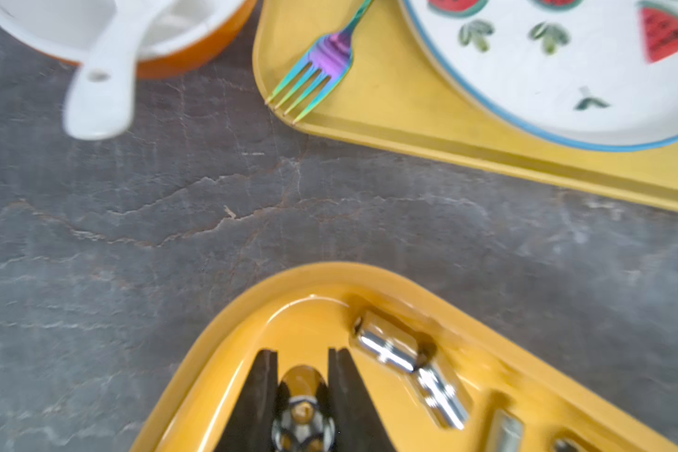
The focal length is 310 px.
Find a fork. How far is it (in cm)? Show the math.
Location: (327, 61)
Edges: (325, 35), (352, 60)
Span in pixels = √((352 - 325)² + (60 - 35)²) = 37 px
Real span ≈ 1.9 cm
Depth = focal length · real span / span in pixels = 310 · 1.9 / 37 = 15.9 cm
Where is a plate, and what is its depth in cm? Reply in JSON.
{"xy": [579, 10], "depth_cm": 17.3}
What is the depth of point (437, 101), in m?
0.168
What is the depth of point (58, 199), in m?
0.154
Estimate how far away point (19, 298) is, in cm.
14.6
